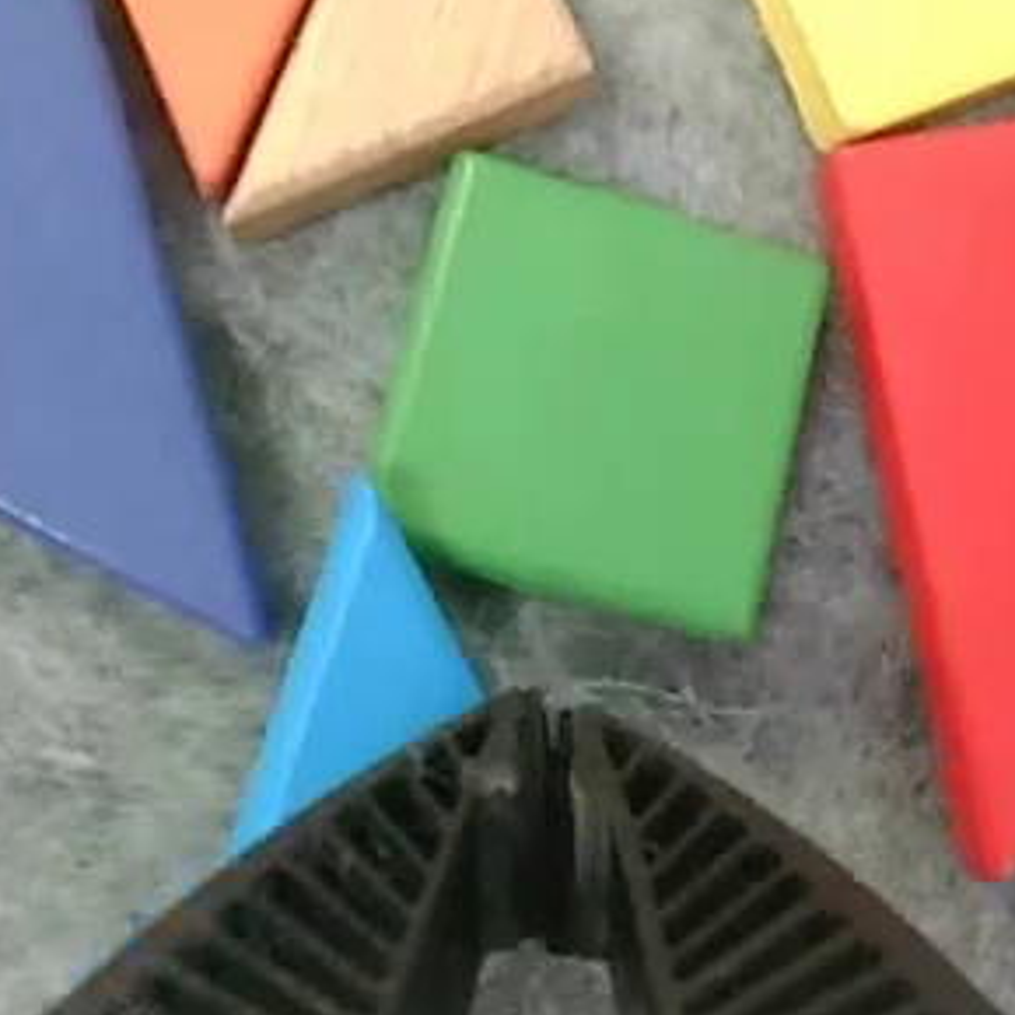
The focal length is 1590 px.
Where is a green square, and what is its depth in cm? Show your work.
Pixel: (603, 376)
Edge pixels: (550, 594), (654, 205)
Apparent span = sqrt((654 - 550)**2 + (594 - 205)**2) = 403 px
True span ~ 3.4 cm
Depth = focal length * true span / apparent span = 1590 * 3.4 / 403 = 13.4 cm
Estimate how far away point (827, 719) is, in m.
0.142
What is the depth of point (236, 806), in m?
0.130
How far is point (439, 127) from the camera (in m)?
0.132
